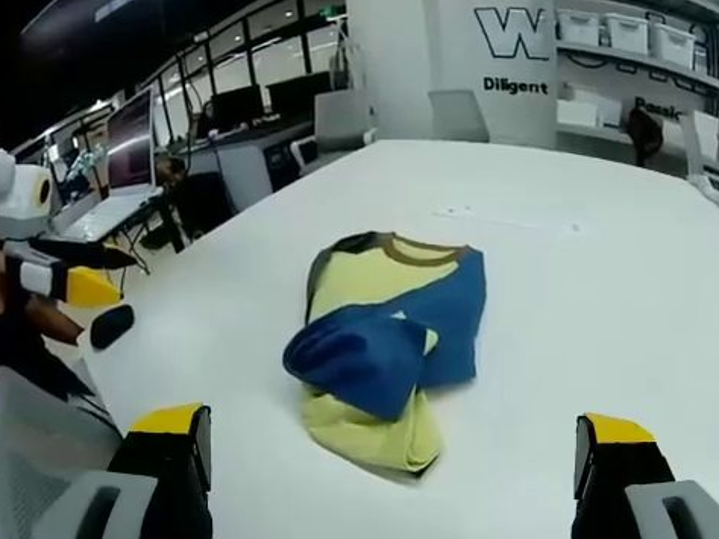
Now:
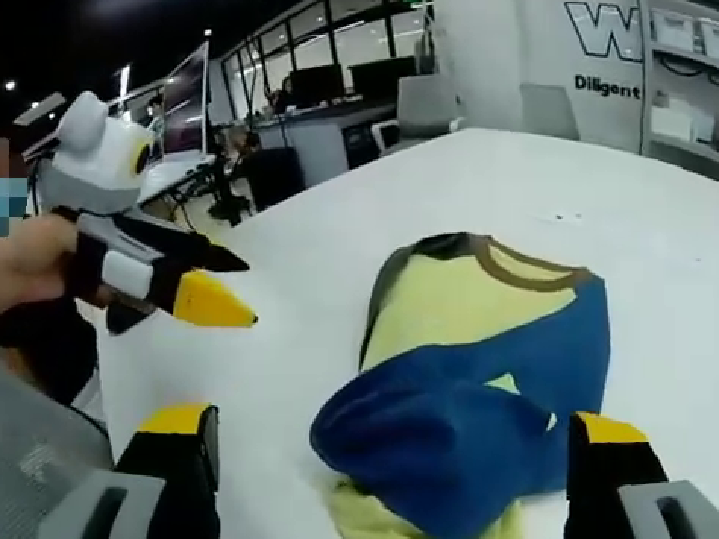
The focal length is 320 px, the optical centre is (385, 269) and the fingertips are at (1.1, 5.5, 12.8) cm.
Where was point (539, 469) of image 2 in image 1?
[432, 370]
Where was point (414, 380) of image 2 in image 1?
[343, 321]
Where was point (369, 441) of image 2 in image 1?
[319, 359]
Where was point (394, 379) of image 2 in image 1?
[331, 324]
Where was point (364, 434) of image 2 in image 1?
[316, 355]
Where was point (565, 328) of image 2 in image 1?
[450, 286]
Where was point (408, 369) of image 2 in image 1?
[340, 319]
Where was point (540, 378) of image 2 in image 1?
[431, 317]
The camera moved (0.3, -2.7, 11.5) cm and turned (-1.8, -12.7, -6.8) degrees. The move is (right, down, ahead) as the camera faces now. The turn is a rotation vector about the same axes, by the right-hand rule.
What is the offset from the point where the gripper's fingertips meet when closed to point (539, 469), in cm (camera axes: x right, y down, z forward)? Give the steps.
In image 1: (432, 370)
Lens distortion: too large to triangulate
Estimated depth: about 13.7 cm
Right of the camera: about 8.6 cm
Down from the camera: about 11.1 cm
Offset = (right, down, depth) - fingertips = (8.6, 11.1, 13.7) - (1.1, 5.5, 12.8) = (7.5, 5.6, 0.9) cm
Between the fingers? no
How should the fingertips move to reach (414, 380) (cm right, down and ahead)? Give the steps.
In image 1: (343, 321)
Lens distortion: small
Without the rotation = (343, 321) rotated by (1.8, 12.7, 6.8) degrees = (409, 309)
Parallax in y = 309 - 380 = -71 px
Pixels from centre = 309 - 269 = 40 px
Depth = (focal length * move down - pixels from centre * move ahead) / parallax = (320 * (-2.7) - 40 * 11.5) / (-71) = (-864 - 460) / (-71) = -1324 / (-71) = 18.6 cm
Right of the camera: about 1.8 cm
Down from the camera: about 6.8 cm
Offset = (right, down, depth) - fingertips = (1.8, 6.8, 18.6) - (1.1, 5.5, 12.8) = (0.7, 1.3, 5.8) cm
Between the fingers? no
